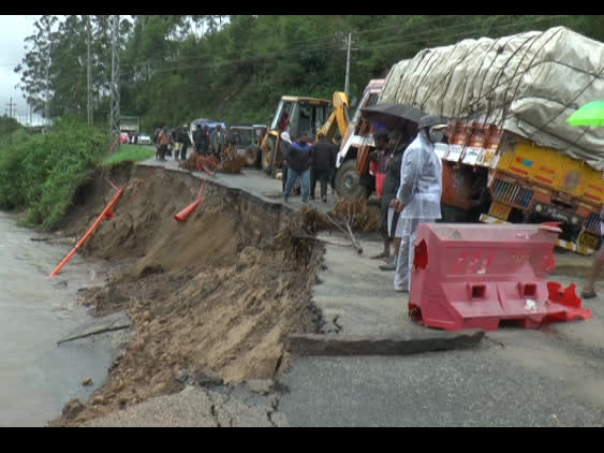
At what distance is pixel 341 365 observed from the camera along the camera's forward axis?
15.9 ft

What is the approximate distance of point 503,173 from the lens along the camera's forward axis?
9.54m

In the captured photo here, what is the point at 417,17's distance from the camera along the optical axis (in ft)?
123

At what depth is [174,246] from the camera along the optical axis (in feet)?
49.0

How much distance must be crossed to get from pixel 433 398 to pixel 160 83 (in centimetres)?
6719

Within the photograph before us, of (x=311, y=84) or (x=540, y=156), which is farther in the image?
(x=311, y=84)

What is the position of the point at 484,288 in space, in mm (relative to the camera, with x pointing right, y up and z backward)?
(1724, -583, -5999)

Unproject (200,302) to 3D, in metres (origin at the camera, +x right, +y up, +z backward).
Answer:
(-1.73, -1.28, -10.65)

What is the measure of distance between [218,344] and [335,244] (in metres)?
2.74

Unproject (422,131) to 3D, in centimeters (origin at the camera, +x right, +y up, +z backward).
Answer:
(130, 103, -684)

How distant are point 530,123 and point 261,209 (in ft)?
19.6

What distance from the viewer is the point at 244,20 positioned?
5680 centimetres

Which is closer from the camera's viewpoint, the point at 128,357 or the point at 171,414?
the point at 171,414

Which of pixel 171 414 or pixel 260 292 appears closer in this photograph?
pixel 171 414

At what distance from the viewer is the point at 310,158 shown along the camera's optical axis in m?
13.8

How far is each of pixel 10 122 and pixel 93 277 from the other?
2175 inches

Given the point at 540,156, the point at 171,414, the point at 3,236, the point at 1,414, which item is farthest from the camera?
the point at 3,236

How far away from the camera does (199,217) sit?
51.0 feet

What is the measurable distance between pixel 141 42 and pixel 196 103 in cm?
1983

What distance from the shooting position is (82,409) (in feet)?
21.6

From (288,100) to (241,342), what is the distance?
14032mm

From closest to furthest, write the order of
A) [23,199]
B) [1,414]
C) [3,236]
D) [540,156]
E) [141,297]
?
1. [1,414]
2. [540,156]
3. [141,297]
4. [3,236]
5. [23,199]

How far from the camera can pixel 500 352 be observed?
5.31 m
